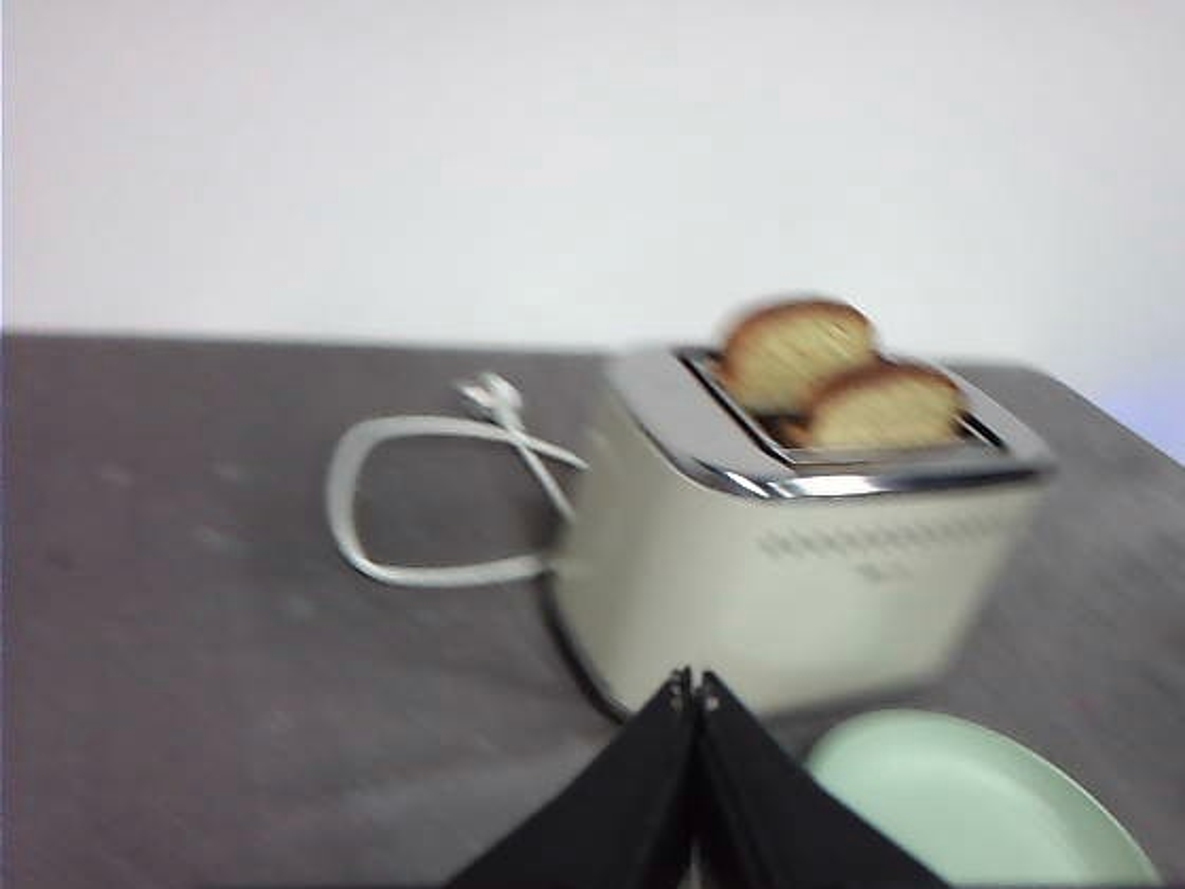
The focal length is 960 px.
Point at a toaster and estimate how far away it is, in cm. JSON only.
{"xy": [819, 576], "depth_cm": 47.5}
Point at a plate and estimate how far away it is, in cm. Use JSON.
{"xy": [961, 794], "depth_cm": 54.8}
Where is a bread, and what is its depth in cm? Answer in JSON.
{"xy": [788, 348], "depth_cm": 52.0}
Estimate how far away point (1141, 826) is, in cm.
57.9
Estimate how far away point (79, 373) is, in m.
0.686
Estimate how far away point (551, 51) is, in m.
0.767
